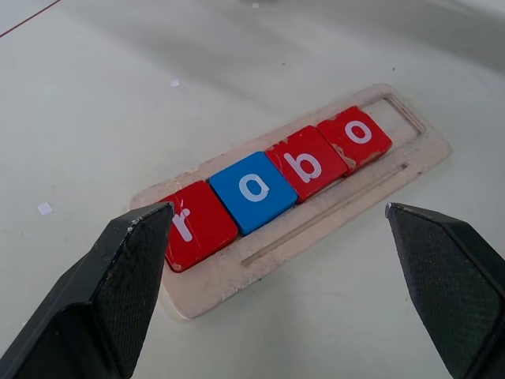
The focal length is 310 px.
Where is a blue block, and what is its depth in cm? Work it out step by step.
Position in the image: (255, 193)
Opposite edges: (236, 163), (272, 219)
Apparent size = √((272 - 236)² + (219 - 163)²) = 67 px
True size ≈ 3.2 cm
Depth = focal length × true size / apparent size = 310 × 3.2 / 67 = 14.8 cm
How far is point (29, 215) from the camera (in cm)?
13.9
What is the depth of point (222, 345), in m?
0.122
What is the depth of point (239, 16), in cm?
21.8
